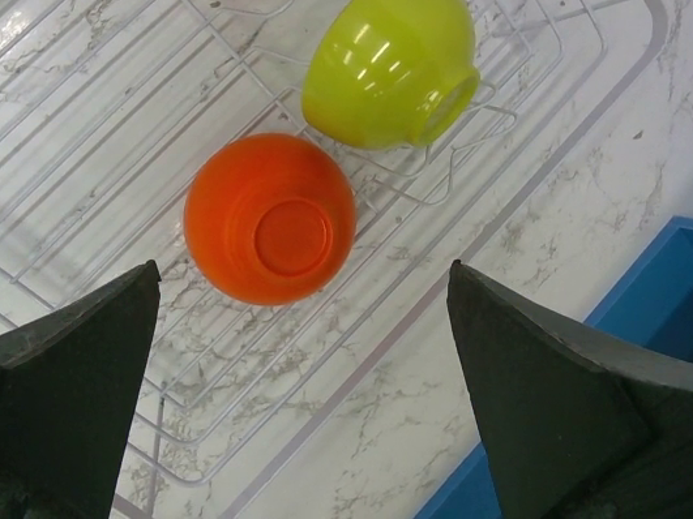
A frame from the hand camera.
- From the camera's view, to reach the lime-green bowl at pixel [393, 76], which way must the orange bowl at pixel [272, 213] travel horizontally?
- right
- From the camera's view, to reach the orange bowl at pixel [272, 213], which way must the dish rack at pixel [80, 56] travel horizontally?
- right
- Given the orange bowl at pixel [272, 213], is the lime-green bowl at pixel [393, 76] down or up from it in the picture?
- up
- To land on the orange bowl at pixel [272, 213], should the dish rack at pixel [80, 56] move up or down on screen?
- down
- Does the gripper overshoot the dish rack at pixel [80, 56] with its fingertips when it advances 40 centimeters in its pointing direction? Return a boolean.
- true
